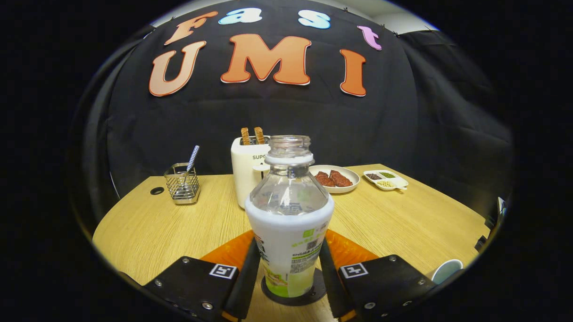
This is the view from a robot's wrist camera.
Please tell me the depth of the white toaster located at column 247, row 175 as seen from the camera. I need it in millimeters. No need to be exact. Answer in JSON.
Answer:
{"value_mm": 292}
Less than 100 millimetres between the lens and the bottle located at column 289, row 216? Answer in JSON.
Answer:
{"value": true}
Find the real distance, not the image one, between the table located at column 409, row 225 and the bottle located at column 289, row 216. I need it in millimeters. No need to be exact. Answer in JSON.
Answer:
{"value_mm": 339}
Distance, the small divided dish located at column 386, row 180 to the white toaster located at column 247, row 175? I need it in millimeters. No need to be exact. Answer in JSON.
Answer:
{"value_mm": 471}
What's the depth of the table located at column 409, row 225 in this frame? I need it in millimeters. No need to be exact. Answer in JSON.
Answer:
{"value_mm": 234}
